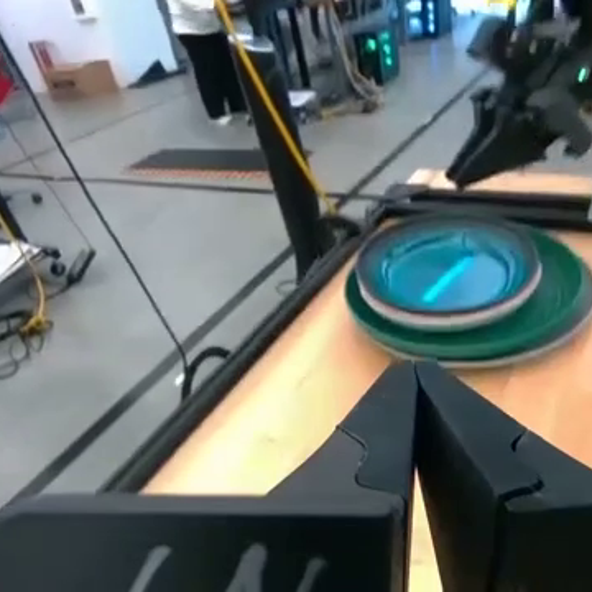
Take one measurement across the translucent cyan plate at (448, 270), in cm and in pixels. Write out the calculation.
Physical size ~ 19.3 cm
Edges: (357, 272), (540, 272)
Size in the image = 540 - 357 = 183 px
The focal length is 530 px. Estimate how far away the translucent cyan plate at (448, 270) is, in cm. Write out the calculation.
Depth = focal length * physical size / size in the image = 530 * 19.3 / 183 = 55.9 cm
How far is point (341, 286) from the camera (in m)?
0.681
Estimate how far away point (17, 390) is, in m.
2.161
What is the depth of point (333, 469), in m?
0.063
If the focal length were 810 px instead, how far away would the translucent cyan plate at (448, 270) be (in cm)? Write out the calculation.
Depth = focal length * physical size / size in the image = 810 * 19.3 / 183 = 85.4 cm
